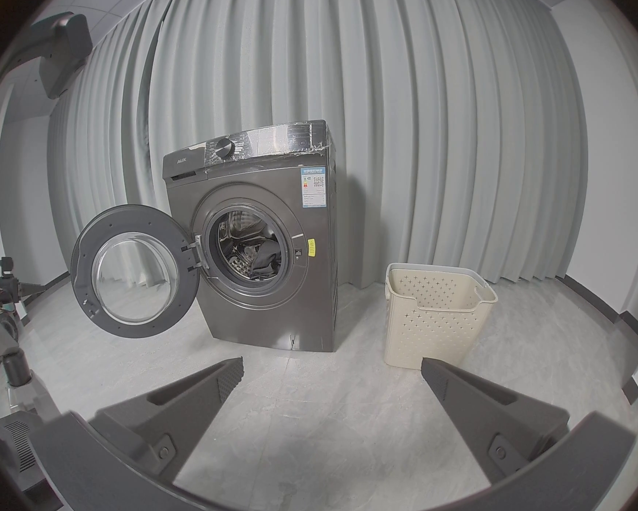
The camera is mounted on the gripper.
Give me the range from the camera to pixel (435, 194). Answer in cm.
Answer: I'd estimate 96.3 cm.
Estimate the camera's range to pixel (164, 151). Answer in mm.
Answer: The camera is 1037 mm from pixel (164, 151).
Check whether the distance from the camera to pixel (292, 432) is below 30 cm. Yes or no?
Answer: No
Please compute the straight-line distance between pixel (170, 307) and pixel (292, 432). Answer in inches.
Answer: Somewhere around 23.2 in.
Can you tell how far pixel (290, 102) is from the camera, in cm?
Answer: The depth is 85.0 cm.
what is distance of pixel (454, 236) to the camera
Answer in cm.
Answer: Somewhere near 103.4 cm.
